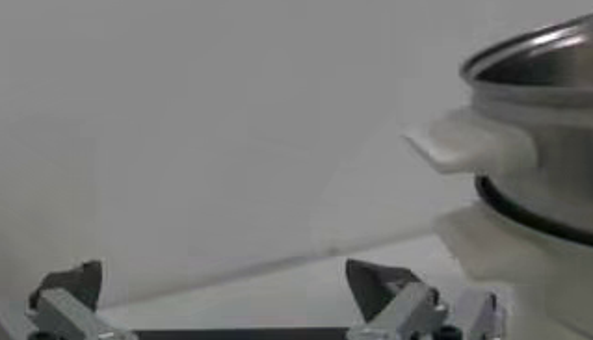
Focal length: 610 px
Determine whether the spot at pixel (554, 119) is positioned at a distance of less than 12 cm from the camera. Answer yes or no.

no

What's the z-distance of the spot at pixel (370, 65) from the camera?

Close to 67.1 cm.

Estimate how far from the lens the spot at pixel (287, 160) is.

Roughly 68.5 cm from the viewpoint.

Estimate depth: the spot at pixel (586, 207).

The camera is 29.5 cm from the spot at pixel (586, 207).

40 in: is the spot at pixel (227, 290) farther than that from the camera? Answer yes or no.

no

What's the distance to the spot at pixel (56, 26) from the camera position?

62.4 cm from the camera.

